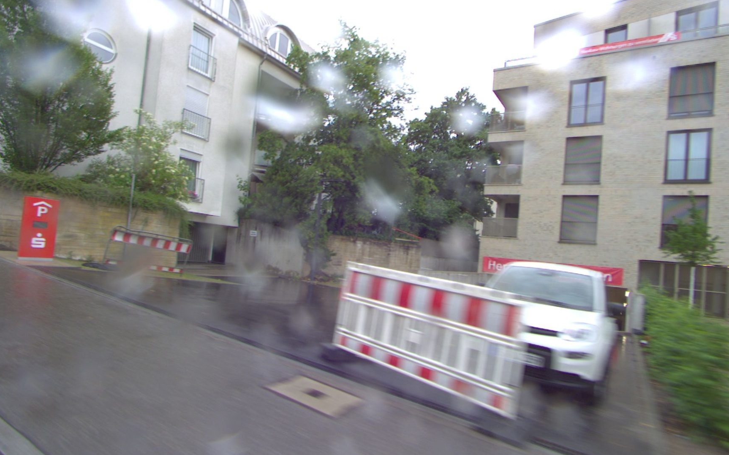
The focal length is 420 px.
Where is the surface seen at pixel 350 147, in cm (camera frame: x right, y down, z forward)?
(-72, -379, 2063)

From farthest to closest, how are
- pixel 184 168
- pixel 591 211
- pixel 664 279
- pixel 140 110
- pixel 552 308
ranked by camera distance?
pixel 591 211
pixel 664 279
pixel 140 110
pixel 184 168
pixel 552 308

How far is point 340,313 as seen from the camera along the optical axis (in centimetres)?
2128

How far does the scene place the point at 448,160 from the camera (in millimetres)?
34786

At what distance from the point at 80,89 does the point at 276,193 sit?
9699 mm

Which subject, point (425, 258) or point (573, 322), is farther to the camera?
point (425, 258)

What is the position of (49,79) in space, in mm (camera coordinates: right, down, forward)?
(-9175, -4140, 12059)

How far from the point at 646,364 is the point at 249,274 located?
16.1m

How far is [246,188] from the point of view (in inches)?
841

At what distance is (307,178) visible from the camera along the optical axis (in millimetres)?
20156

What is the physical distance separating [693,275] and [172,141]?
21.7 metres

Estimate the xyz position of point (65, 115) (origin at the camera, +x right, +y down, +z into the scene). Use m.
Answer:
(-9.65, -3.49, 13.36)

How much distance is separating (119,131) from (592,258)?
70.1 feet

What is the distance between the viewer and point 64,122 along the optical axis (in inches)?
469

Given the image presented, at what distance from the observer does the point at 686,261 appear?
16301 millimetres

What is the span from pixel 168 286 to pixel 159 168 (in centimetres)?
493

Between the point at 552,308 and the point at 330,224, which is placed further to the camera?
the point at 330,224

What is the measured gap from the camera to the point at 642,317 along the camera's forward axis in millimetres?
12091

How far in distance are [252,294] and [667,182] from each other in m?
20.4

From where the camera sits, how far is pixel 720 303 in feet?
59.0

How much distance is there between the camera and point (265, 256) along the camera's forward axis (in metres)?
21.2

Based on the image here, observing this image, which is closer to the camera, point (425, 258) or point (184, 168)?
point (184, 168)

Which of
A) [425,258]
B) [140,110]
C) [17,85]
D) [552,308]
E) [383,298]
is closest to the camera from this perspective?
[383,298]
